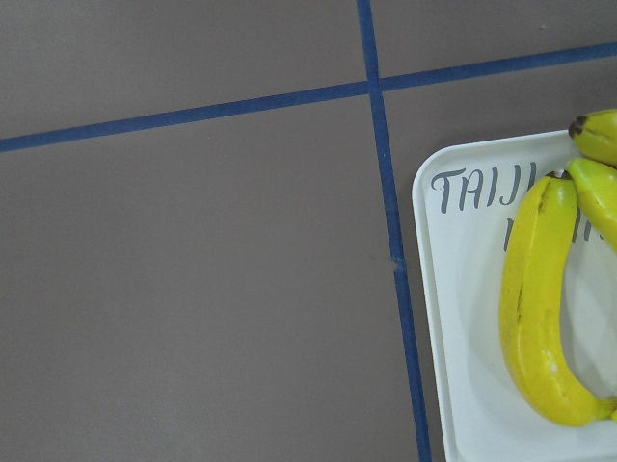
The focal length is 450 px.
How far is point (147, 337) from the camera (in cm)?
35.7
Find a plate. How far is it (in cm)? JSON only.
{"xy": [469, 187], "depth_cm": 33.9}
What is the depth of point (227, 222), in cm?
34.9
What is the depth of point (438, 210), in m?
0.340
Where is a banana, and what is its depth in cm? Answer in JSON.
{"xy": [541, 238], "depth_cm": 31.4}
